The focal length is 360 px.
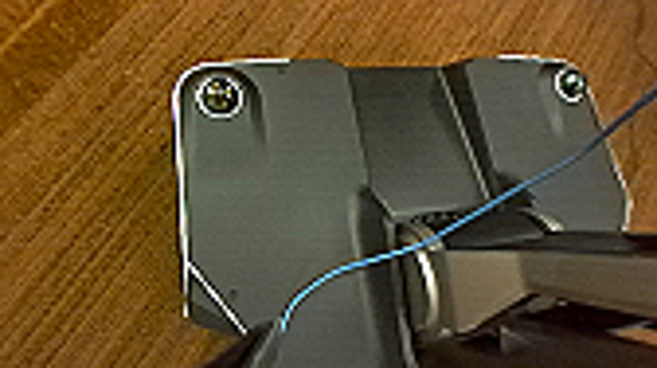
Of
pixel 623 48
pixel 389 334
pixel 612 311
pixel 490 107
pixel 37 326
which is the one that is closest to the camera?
pixel 612 311

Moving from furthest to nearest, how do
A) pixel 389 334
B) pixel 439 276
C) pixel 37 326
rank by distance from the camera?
pixel 37 326
pixel 389 334
pixel 439 276

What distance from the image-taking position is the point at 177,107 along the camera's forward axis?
423mm

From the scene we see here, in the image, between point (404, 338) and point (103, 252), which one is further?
point (103, 252)

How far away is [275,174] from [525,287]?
0.920 ft

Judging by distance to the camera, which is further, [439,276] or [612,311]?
[439,276]

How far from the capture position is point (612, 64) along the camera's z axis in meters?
0.969

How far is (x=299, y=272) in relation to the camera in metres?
0.397

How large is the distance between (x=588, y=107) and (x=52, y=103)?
3.062ft

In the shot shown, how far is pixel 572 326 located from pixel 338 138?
30.5 centimetres

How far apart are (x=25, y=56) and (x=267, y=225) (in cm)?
60.7

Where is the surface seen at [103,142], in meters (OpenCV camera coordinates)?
(-0.416, -0.076, 0.657)

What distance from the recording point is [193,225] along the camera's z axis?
1.300 feet

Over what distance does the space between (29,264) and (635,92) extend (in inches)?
58.08

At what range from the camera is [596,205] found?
54.8 cm

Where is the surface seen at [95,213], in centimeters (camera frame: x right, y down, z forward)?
(-42.0, 5.3, 64.0)

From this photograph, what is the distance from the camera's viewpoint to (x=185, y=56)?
0.717 meters

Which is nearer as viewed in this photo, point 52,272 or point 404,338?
point 404,338

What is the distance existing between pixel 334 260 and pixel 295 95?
21.5cm

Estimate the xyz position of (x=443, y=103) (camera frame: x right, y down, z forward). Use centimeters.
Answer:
(18.0, -12.5, 55.2)

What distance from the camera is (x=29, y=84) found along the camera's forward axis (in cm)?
64.5

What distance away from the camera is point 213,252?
15.46 inches

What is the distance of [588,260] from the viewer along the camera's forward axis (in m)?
0.233
